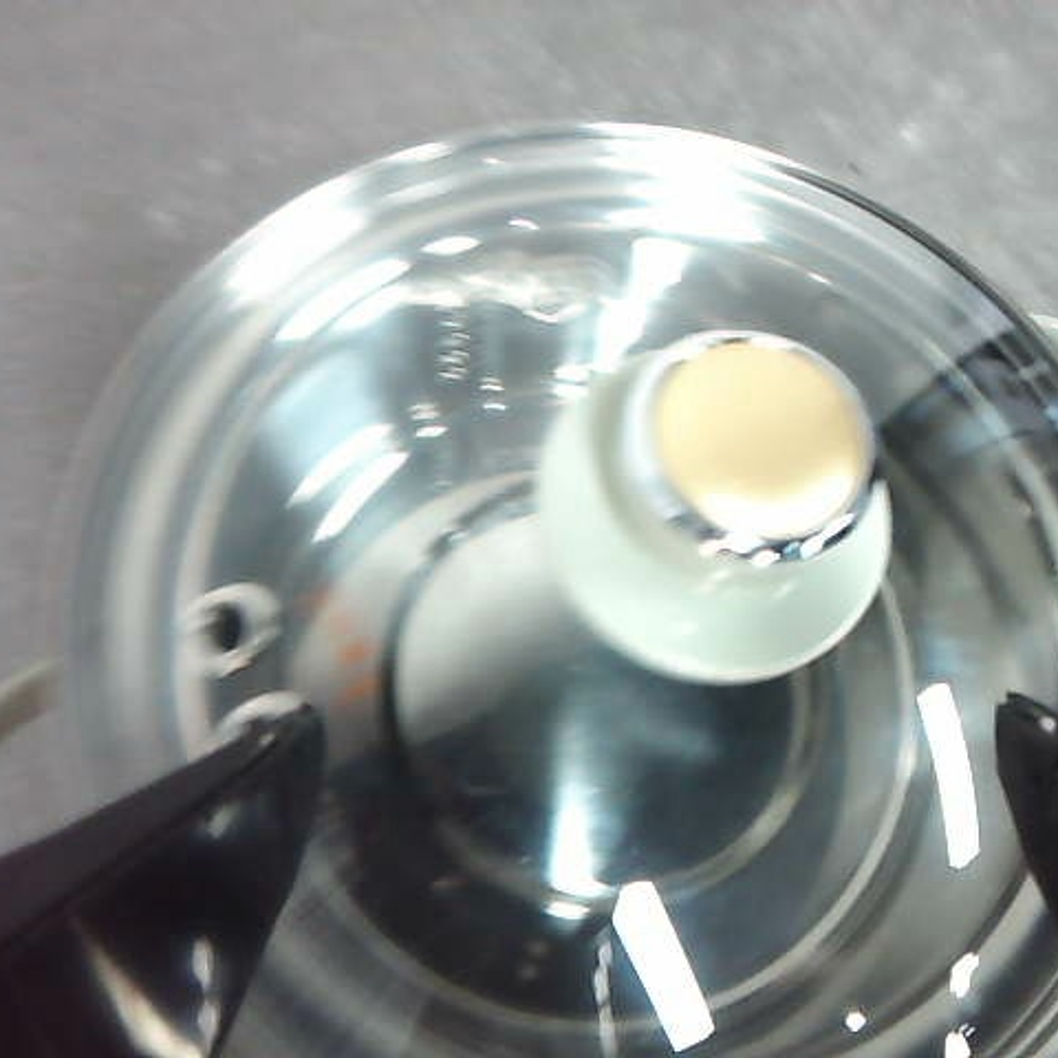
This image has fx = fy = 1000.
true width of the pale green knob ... 6.0 cm
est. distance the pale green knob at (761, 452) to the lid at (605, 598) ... 3.8 cm
